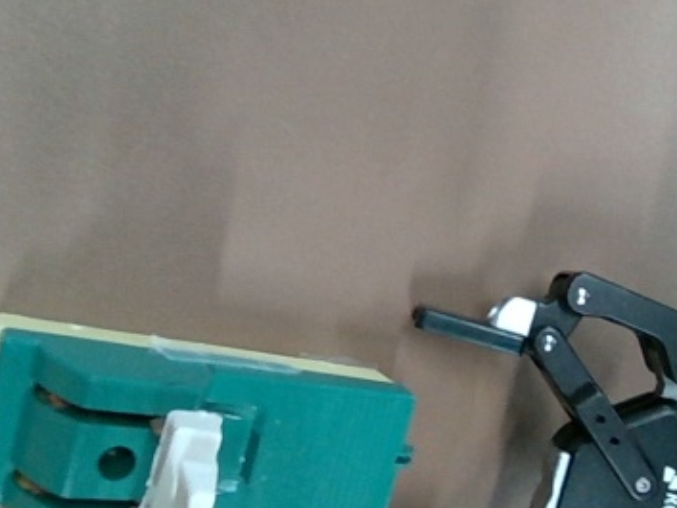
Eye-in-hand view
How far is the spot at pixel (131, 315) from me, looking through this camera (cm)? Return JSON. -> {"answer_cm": 22.9}
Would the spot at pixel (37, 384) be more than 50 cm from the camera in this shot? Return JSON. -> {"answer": false}
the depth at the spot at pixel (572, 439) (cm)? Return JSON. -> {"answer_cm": 24.4}
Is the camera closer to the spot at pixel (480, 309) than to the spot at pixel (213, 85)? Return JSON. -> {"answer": false}
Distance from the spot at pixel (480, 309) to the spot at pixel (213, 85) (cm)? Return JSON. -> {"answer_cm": 12.5}
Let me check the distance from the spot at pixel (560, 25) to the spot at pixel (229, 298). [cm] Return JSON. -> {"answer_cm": 15.8}
